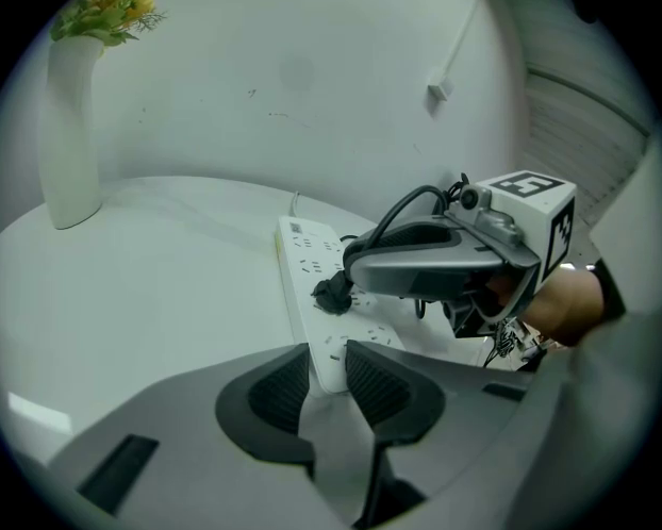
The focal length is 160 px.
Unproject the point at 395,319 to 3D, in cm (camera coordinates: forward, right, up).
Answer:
(22.2, 9.5, -8.1)

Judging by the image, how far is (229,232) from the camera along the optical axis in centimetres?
19.3

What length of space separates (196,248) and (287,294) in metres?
0.12

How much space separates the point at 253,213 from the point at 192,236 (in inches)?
4.39

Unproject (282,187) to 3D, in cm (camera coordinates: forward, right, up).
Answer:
(40.4, -13.2, 21.2)

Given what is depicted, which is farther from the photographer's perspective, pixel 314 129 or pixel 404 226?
pixel 314 129

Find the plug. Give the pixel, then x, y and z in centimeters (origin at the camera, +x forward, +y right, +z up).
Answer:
(330, 297), at (14.0, 0.0, -2.9)

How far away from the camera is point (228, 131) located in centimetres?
25.5

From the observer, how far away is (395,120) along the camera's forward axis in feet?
1.27

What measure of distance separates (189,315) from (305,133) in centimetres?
44.0

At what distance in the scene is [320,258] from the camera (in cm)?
18.5

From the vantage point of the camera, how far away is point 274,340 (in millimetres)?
127

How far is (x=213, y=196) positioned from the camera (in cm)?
23.5

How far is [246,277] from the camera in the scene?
159 millimetres

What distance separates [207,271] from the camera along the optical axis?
141 mm

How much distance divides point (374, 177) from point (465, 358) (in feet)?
1.85

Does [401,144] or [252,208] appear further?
[401,144]

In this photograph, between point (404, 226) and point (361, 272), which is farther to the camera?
point (404, 226)
